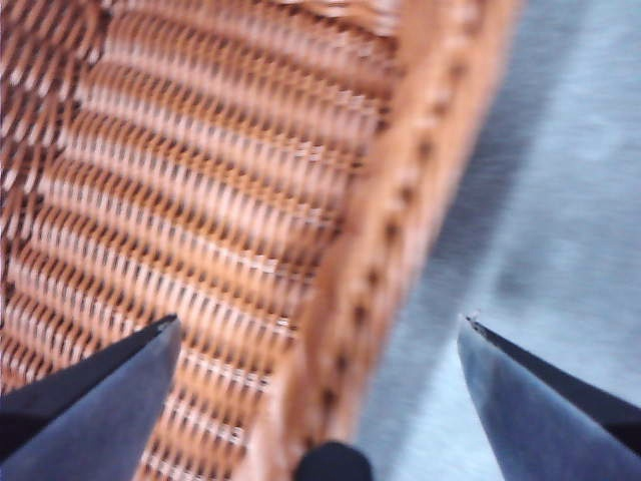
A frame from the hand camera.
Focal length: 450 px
> Work out how far the spot at pixel x=561, y=243 is from the camera's viewpoint. I need it in cm. Just the number.
15.2
> Is the spot at pixel x=116, y=231 or the spot at pixel x=461, y=336 the nearer one?
spot at pixel x=461, y=336
> Report the depth value at the spot at pixel x=269, y=59. I need it in cm. Just the number.
16.8
> Say how far the spot at pixel x=269, y=59 is from the spot at pixel x=623, y=243. I need it in cm. Just the number.
13.7
